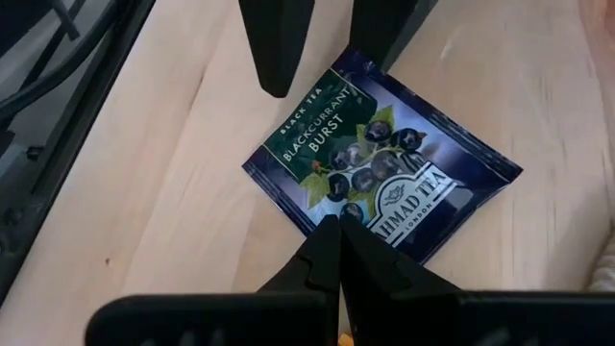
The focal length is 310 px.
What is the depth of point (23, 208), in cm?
12.9
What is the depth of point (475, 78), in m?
0.120
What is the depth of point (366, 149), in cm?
11.4
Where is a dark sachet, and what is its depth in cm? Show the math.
Position in the image: (368, 158)
Edges: (301, 102), (450, 234)
Size in pixels = √((450 - 301)² + (234 - 102)²) = 199 px
Actual size ≈ 7.3 cm
Distance from the camera = focal length × actual size / size in pixels = 310 × 7.3 / 199 = 11.4 cm
